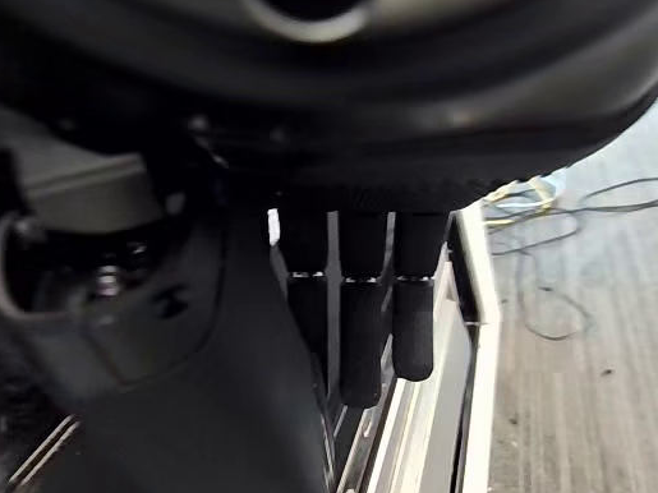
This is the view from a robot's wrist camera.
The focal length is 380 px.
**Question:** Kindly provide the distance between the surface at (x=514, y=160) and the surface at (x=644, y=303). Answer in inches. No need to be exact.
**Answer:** 32 inches.

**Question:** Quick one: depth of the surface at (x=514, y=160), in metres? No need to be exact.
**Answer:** 0.06 metres.

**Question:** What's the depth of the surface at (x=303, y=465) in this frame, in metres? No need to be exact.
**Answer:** 0.08 metres.

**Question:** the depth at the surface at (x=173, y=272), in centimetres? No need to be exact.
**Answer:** 5 centimetres.

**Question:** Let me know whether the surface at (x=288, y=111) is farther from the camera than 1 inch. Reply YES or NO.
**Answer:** YES.

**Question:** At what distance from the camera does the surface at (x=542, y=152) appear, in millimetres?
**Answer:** 60 millimetres.

